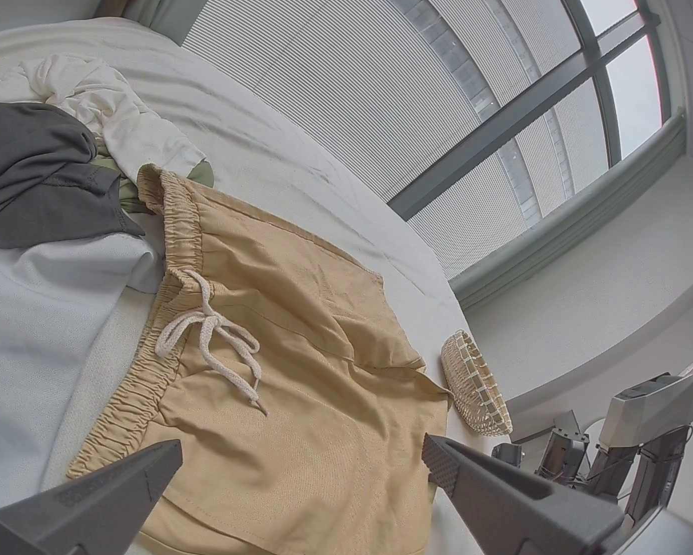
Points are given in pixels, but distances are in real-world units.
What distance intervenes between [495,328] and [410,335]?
169.5 cm

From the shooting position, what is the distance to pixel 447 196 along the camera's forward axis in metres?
1.439

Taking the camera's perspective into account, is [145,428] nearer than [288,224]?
Yes

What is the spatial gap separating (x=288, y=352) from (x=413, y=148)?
1.408 m

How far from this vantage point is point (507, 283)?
1.831 metres

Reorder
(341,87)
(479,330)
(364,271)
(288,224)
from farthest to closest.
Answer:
(479,330) > (341,87) > (364,271) > (288,224)

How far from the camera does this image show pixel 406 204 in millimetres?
1472

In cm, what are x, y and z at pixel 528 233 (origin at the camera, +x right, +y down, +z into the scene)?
(124.7, -32.3, 162.9)

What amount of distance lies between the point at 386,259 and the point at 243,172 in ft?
1.404

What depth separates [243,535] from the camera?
11.0 centimetres

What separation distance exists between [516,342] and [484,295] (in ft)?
1.378

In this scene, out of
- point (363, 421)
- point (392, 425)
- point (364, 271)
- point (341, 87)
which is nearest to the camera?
point (363, 421)

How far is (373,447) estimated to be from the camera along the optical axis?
27.2 cm

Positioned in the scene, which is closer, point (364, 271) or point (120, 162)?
point (120, 162)

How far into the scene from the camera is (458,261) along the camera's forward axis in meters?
1.820

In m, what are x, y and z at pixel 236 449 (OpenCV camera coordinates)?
(-0.076, 0.124, 0.150)

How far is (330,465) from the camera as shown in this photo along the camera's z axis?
0.700 ft

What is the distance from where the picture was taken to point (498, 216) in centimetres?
161.5

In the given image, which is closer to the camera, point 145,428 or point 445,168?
point 145,428

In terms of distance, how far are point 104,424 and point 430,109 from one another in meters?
1.551

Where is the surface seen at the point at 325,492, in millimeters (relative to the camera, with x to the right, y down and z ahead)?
(-12, 194, 188)

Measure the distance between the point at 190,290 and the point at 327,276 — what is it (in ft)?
0.833

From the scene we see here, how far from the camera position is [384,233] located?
868 mm
